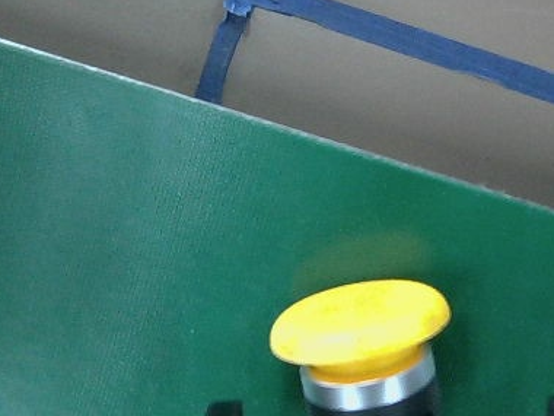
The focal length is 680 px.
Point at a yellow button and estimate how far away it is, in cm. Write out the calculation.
Location: (357, 332)
Edge pixels: (272, 346), (449, 316)
Apparent size = sqrt((449 - 272)^2 + (346 - 316)^2) = 180 px
Real size ≈ 4.3 cm
Distance from the camera = focal length * real size / apparent size = 680 * 4.3 / 180 = 16.2 cm
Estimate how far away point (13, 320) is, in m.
0.167
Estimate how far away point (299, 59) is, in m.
0.234
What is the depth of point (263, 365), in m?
0.168
